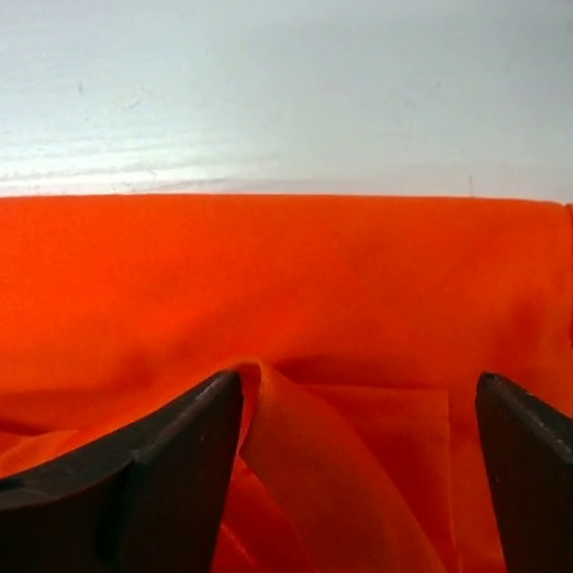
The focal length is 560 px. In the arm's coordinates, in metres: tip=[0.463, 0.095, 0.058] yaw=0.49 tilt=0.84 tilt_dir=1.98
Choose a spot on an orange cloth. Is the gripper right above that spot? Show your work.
Orange cloth: pixel (63, 314)
Where the gripper would land: (348, 368)
Offset right in the image ≈ -0.093 m
Offset up in the image ≈ 0.018 m
Image right, in the arm's axes = (cos(yaw), sin(yaw)) = (cos(0.49), sin(0.49)) = (0.882, 0.471)
Image up, in the arm's axes = (-sin(yaw), cos(yaw)) = (-0.471, 0.882)
Move = offset right × image right + offset up × image up = -0.093 × (0.882, 0.471) + 0.018 × (-0.471, 0.882) = (-0.091, -0.028) m
New position = tip + move = (0.463, 0.095) + (-0.091, -0.028) = (0.372, 0.067) m
Distance to move = √((-0.091)² + (-0.028)²) = 0.095 m
Lined up (within 0.02 m)? 0.095 ≥ 0.02, so no
